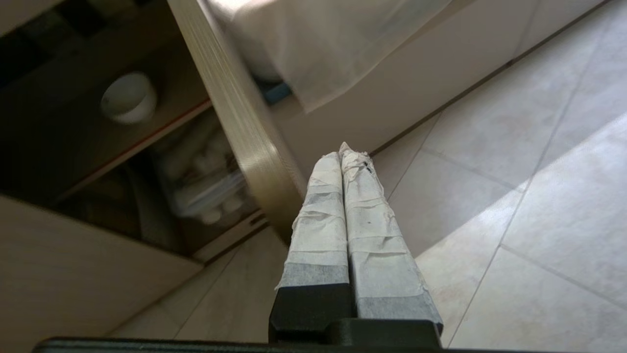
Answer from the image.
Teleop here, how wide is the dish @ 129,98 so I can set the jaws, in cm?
Best guess: 12.0 centimetres.
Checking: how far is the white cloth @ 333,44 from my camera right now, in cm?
It's 65.5 centimetres away.
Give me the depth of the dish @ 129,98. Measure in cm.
The camera is 69.9 centimetres from the dish @ 129,98.
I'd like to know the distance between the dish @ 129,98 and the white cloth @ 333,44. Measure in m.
~0.468 metres
